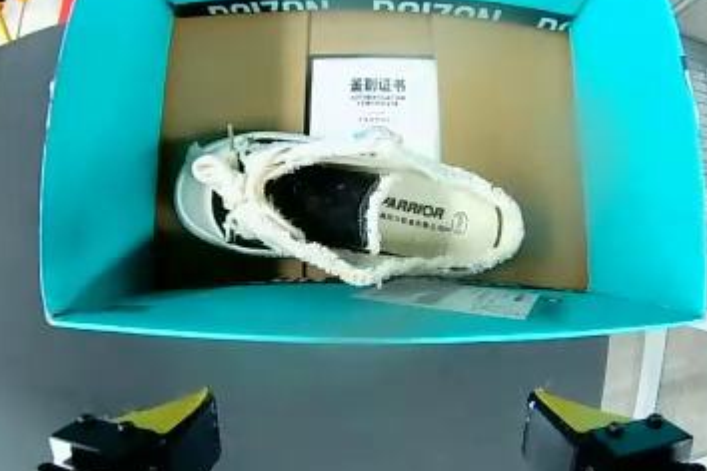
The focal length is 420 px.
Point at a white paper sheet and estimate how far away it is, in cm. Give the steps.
Pixel: (374, 90)
Opposite edges: (308, 107), (438, 107)
Span in pixels = 438 − 308 = 130 px
Actual span ≈ 11.2 cm
Depth = focal length × actual span / span in pixels = 420 × 11.2 / 130 = 36.2 cm
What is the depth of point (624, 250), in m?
0.29
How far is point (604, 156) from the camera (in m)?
0.31
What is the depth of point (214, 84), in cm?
34.0
